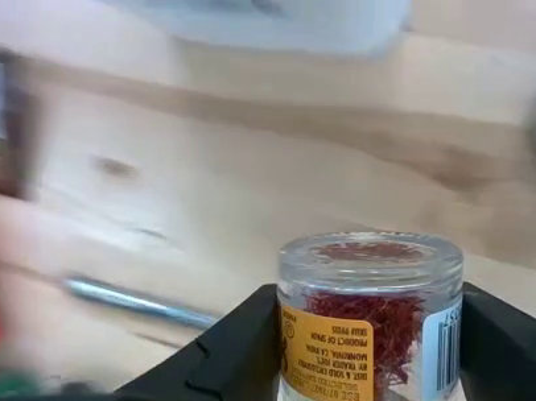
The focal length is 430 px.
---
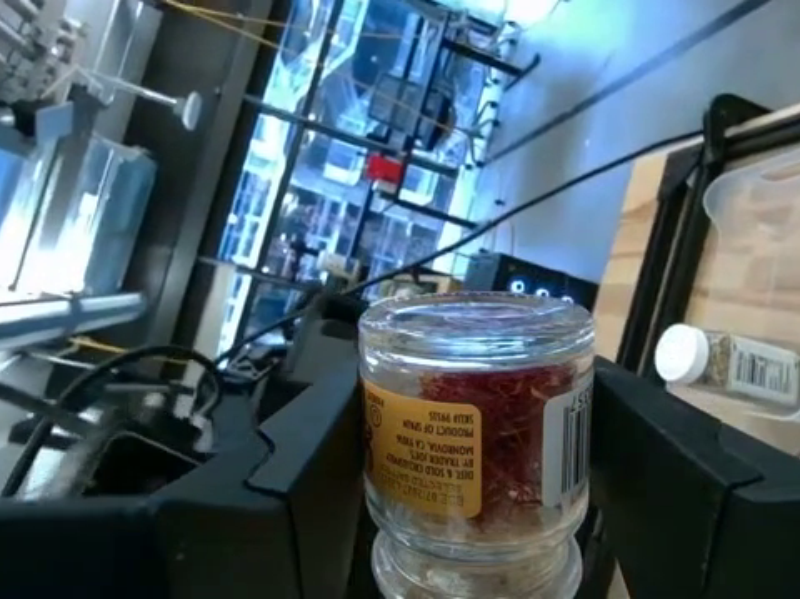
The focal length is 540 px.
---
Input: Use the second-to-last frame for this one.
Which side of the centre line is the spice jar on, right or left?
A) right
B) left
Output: A
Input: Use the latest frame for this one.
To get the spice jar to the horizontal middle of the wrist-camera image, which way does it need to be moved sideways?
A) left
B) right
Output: A
